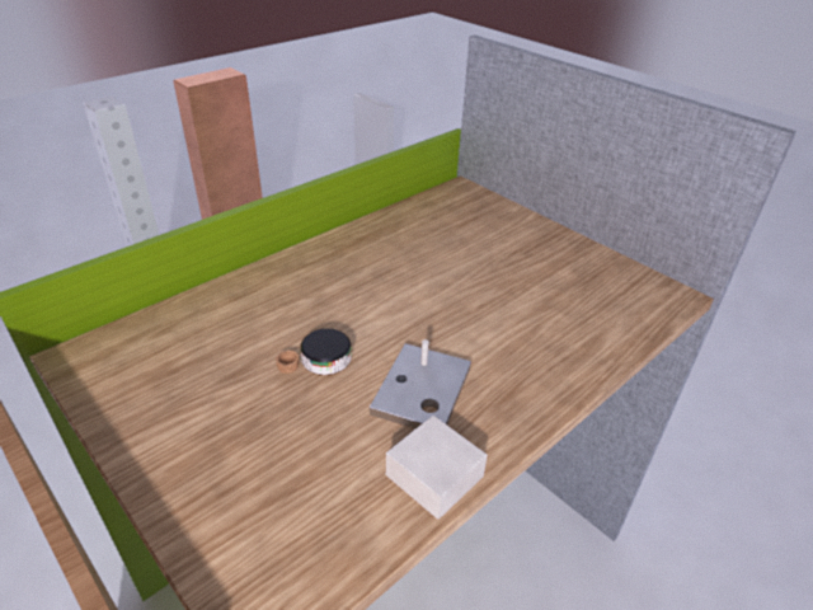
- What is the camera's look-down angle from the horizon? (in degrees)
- 38 deg.
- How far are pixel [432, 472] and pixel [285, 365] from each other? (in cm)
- 33 centimeters.
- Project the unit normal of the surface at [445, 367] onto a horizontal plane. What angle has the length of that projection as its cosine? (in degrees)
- 90 deg.
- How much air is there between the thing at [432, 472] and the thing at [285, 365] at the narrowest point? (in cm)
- 25 centimeters.
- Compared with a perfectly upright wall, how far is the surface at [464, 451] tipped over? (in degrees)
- 90 deg.
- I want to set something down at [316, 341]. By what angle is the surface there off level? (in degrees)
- 0 deg.
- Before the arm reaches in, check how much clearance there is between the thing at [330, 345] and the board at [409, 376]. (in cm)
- 7 centimeters.
